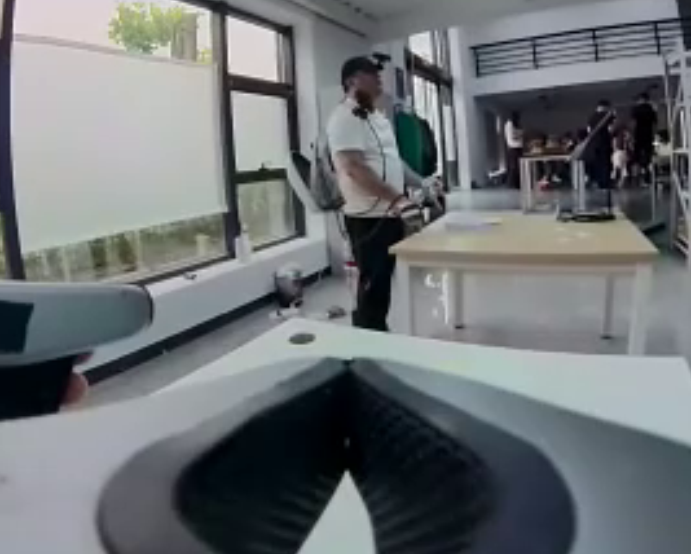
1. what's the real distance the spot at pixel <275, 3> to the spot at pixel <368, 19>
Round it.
Roughly 5 ft
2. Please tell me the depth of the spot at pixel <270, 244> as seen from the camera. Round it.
Roughly 12 ft
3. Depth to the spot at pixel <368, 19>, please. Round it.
Roughly 13 ft
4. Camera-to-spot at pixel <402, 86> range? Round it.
Roughly 15 ft
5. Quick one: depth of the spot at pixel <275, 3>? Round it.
Roughly 9 ft
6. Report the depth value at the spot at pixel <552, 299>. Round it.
Roughly 9 ft
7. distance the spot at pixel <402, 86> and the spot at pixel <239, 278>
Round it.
Roughly 11 ft
